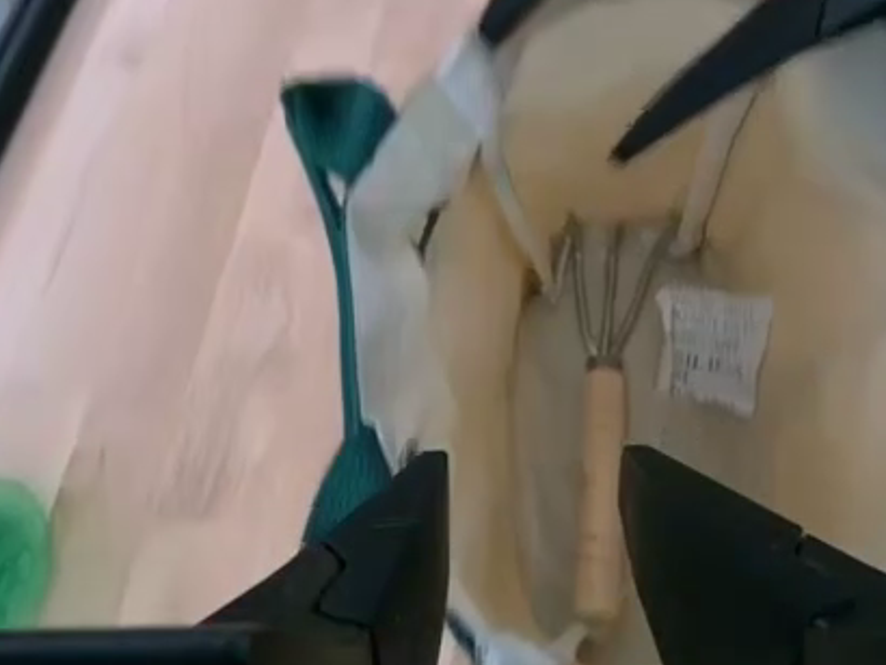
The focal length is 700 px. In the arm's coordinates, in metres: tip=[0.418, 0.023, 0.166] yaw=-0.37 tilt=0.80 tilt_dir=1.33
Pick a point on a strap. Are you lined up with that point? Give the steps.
Strap: pixel (340, 115)
Going straight down, the gripper lands at: (555, 590)
Offset right in the image ≈ -0.044 m
Offset up in the image ≈ 0.097 m
Image right, in the arm's axes = (cos(yaw), sin(yaw)) = (cos(-0.37), sin(-0.37)) = (0.932, -0.362)
Image up, in the arm's axes = (-sin(yaw), cos(yaw)) = (0.362, 0.932)
Move = offset right × image right + offset up × image up = -0.044 × (0.932, -0.362) + 0.097 × (0.362, 0.932) = (-0.006, 0.106) m
New position = tip + move = (0.418, 0.023) + (-0.006, 0.106) = (0.412, 0.129) m
Distance to move = √((-0.006)² + 0.106²) = 0.106 m
Lined up (within 0.02 m)? 0.106 ≥ 0.02, so no
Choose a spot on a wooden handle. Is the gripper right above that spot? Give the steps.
Wooden handle: pixel (603, 383)
Going straight down, the gripper lands at: (555, 590)
Offset right in the image ≈ 0.024 m
Offset up in the image ≈ 0.079 m
Image right, in the arm's axes = (cos(yaw), sin(yaw)) = (cos(-0.37), sin(-0.37)) = (0.932, -0.362)
Image up, in the arm's axes = (-sin(yaw), cos(yaw)) = (0.362, 0.932)
Move = offset right × image right + offset up × image up = 0.024 × (0.932, -0.362) + 0.079 × (0.362, 0.932) = (0.051, 0.065) m
New position = tip + move = (0.418, 0.023) + (0.051, 0.065) = (0.469, 0.088) m
Distance to move = √(0.051² + 0.065²) = 0.083 m
Lined up (within 0.02 m)? 0.083 ≥ 0.02, so no
